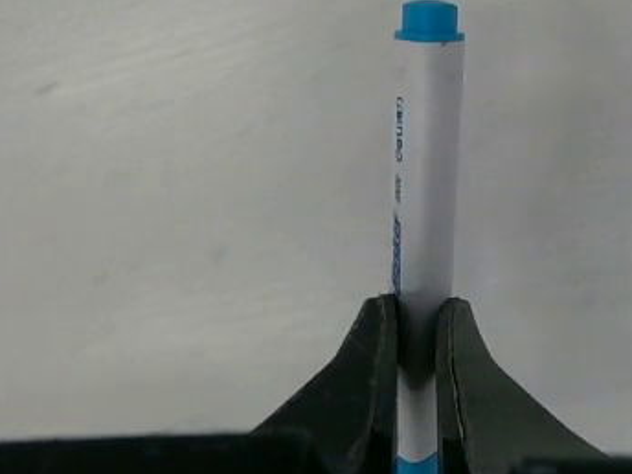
### Camera distance of the spot at (359, 230)?
A. 8.2 inches
B. 20.7 inches
C. 13.0 inches
A

### How do the spot at (627, 46) and the spot at (620, 410) compare, which is closer to the camera?
A. the spot at (627, 46)
B. the spot at (620, 410)
A

### Need to know the nearer one: the spot at (610, 377) or the spot at (127, 379).
A. the spot at (610, 377)
B. the spot at (127, 379)
A

### camera to the spot at (191, 57) distance pls
A. 11.6 inches
B. 8.1 inches
B

### The spot at (610, 377) from the spot at (627, 46), distance?
A. 3.7 inches
B. 13.0 inches
C. 6.9 inches
D. 2.0 inches
A

### Distance, the spot at (186, 223) to the spot at (620, 410)?
A. 3.2 inches
B. 5.5 inches
B

